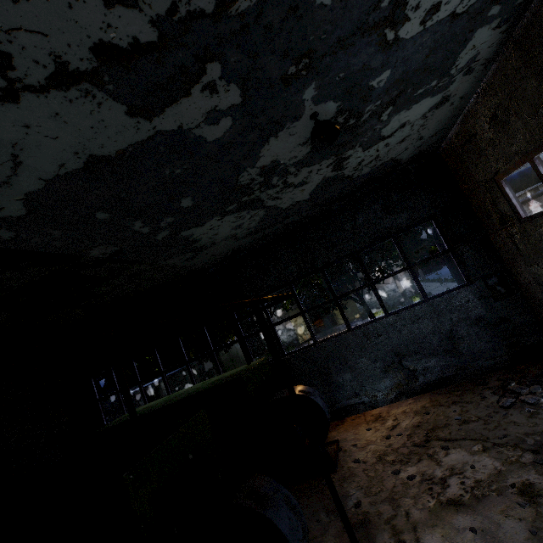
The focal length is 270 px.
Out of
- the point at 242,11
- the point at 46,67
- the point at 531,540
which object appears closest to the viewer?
the point at 46,67

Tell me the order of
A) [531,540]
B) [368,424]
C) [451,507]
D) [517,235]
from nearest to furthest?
1. [531,540]
2. [451,507]
3. [517,235]
4. [368,424]

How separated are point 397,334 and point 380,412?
2537mm

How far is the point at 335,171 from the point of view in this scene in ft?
23.2

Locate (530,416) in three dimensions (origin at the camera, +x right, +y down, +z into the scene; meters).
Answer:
(5.58, 3.11, 5.84)

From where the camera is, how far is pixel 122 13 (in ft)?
7.47

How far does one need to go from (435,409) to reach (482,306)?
342cm

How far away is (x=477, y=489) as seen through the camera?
185 inches

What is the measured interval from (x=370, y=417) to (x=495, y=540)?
487cm

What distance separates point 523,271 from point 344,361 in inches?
226

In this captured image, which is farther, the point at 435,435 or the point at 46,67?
the point at 435,435

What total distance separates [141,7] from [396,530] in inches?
304

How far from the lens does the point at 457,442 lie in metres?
6.00

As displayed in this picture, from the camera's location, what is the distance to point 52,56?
2359 millimetres

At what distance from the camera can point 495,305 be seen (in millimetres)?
8195

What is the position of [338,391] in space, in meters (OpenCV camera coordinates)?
(2.34, 4.17, 9.43)

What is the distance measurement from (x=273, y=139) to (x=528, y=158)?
5.38 meters

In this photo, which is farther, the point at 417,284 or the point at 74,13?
the point at 417,284

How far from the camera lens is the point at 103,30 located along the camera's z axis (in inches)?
91.9

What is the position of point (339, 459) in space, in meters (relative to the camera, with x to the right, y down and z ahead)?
(1.81, 4.99, 7.21)

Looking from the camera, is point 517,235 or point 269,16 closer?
point 269,16

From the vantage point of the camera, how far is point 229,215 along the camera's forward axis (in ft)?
22.7

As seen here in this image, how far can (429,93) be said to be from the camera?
17.7 feet
